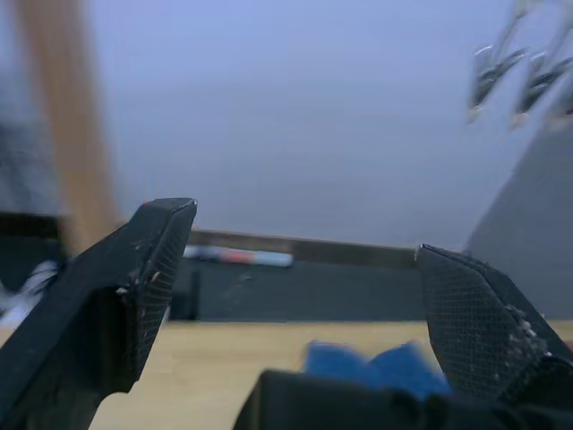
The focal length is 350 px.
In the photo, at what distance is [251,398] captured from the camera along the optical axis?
5.1 cm

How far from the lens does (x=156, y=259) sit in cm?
6.7

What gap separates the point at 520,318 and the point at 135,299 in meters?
0.07

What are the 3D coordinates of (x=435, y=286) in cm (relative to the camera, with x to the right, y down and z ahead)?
(4.0, 1.9, 9.3)

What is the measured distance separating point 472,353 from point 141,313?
0.07 m

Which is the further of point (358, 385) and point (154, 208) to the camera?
point (154, 208)

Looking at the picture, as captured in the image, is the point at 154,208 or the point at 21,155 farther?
the point at 21,155

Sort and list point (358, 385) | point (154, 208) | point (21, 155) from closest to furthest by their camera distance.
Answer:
point (358, 385) → point (154, 208) → point (21, 155)

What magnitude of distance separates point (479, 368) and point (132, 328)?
0.07 m

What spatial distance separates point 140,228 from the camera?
0.07m

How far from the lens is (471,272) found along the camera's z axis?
0.08 m

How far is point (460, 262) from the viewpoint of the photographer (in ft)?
0.28

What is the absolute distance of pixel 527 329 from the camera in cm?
6.3

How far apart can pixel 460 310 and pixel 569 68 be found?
41.95 inches

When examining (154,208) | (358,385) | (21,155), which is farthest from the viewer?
(21,155)

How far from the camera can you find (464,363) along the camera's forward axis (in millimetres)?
78

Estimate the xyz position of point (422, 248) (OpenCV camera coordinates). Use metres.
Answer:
(0.041, 0.010, 0.105)

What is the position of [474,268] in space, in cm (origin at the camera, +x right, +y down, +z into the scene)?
(4.3, 1.2, 7.9)

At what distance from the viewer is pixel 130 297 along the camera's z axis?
0.06 metres

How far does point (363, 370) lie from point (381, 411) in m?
0.27

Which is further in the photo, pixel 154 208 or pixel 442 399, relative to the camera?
pixel 154 208

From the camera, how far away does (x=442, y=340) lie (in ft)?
0.29
